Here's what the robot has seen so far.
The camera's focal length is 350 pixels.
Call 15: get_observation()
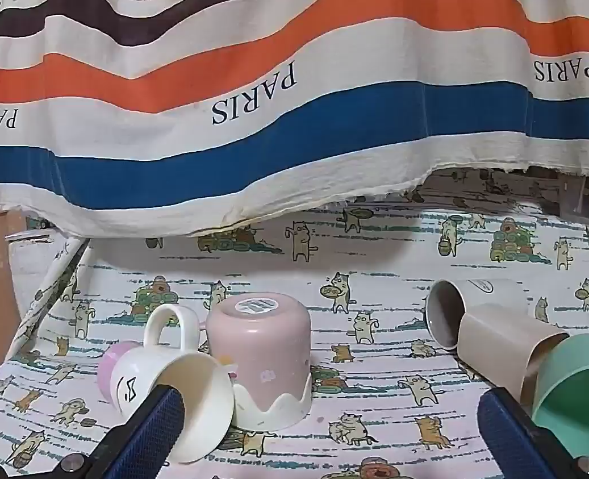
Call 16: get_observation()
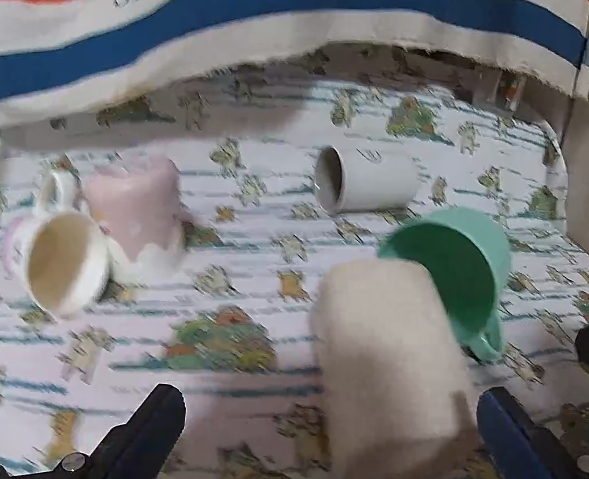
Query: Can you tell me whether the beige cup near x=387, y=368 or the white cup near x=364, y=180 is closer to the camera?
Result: the beige cup
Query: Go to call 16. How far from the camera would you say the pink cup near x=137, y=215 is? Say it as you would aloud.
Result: ten inches
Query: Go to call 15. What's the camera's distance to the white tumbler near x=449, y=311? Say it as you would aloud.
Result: sixteen inches
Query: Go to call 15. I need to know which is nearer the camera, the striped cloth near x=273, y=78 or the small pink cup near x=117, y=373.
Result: the small pink cup
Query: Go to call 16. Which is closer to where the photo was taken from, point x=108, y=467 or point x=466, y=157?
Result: point x=108, y=467
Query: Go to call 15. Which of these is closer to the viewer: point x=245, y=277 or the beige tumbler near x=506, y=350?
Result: the beige tumbler near x=506, y=350
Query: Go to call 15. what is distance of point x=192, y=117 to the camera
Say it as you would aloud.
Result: sixteen inches
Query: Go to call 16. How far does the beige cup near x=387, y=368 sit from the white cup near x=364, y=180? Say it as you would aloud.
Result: eleven inches
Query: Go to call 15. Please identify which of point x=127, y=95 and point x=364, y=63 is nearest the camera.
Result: point x=364, y=63
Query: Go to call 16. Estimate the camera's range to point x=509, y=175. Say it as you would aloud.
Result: nineteen inches
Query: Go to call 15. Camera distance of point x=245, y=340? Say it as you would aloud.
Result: nine inches
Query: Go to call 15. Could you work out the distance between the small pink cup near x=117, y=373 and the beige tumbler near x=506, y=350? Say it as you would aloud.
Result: thirteen inches
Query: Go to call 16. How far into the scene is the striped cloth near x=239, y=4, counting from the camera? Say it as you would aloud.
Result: eleven inches
